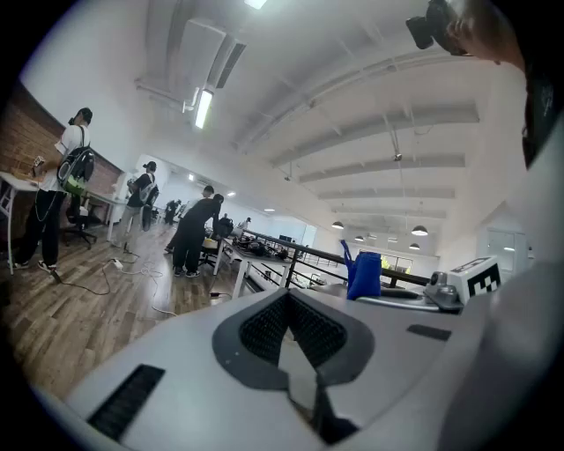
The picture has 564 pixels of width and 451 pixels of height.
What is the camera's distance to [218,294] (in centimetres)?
165.4

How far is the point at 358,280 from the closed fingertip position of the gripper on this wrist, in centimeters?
8.4

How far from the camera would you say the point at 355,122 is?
2.198m

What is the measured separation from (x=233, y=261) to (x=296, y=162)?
12.312ft

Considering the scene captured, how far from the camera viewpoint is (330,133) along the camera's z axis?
271.4 centimetres

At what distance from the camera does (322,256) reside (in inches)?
68.02

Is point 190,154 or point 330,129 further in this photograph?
point 190,154

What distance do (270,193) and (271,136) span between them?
2.118 m

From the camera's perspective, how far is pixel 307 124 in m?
2.609

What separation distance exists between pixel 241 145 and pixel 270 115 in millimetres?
1463

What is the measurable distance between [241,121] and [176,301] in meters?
3.719

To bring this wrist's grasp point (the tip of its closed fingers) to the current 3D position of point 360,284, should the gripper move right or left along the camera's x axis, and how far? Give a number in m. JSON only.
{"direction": "right", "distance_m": 0.081}

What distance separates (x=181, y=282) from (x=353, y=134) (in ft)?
13.809

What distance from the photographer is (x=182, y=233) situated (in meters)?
1.890

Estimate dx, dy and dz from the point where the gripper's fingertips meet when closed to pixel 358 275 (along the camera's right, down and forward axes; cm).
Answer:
(7.8, 0.6, 3.2)

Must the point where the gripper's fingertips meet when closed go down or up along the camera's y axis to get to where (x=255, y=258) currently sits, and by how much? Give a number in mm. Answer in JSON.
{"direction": "down", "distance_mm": 346}

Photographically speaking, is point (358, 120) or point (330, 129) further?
point (330, 129)

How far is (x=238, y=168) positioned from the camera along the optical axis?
4.076 m

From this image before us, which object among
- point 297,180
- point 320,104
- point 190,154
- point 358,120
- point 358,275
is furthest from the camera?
point 297,180

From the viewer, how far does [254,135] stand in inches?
115.34

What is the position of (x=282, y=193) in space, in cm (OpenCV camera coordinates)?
(-11.6, -129.4, 528.3)

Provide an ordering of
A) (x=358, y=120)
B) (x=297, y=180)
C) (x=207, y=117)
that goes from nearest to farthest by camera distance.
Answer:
(x=358, y=120) < (x=207, y=117) < (x=297, y=180)

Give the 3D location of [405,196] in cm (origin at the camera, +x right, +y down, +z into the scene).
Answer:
(413.2, -98.3, 362.2)

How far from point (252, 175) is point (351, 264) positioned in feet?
15.693

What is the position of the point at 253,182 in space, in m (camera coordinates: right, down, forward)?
(-1.124, -1.504, 4.509)

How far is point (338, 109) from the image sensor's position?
6.621 feet

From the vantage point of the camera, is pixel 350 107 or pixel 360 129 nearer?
pixel 350 107
